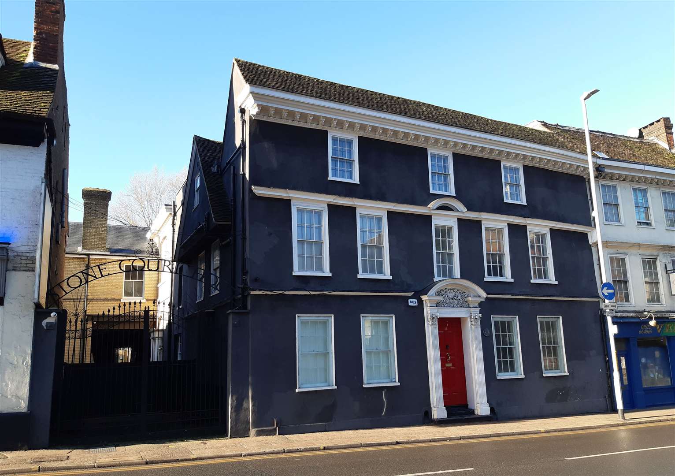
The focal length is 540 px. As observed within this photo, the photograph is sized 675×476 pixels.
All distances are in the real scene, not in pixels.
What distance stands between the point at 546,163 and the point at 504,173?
6.86ft

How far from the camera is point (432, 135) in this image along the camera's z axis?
18203 mm

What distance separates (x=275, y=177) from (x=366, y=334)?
546 centimetres

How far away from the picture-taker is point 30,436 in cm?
1186

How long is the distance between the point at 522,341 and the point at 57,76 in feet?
56.1

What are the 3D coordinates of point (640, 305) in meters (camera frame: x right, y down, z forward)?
(12.29, 2.74, 21.67)

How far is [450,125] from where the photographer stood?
61.0 feet

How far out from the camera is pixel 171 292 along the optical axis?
22156 mm

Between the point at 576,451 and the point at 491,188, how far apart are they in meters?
10.3

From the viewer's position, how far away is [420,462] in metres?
10.4

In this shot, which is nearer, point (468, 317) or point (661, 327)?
point (468, 317)

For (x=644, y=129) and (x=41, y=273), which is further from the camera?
(x=644, y=129)

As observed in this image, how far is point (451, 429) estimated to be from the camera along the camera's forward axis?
49.7ft

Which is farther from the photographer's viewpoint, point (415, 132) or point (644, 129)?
point (644, 129)

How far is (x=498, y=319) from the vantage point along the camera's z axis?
1852 centimetres

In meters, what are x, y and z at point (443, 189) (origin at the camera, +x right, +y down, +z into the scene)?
(3.69, -1.70, 18.66)

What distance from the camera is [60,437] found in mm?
12805

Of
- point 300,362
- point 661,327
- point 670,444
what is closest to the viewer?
point 670,444

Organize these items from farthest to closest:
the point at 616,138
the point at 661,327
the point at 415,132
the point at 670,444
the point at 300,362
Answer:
the point at 616,138
the point at 661,327
the point at 415,132
the point at 300,362
the point at 670,444

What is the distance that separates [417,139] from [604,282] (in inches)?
318

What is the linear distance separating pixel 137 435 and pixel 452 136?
1339 centimetres

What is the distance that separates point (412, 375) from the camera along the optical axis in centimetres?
1648

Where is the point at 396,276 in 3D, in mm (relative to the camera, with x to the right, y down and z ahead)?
(1869, 1211, 17000)
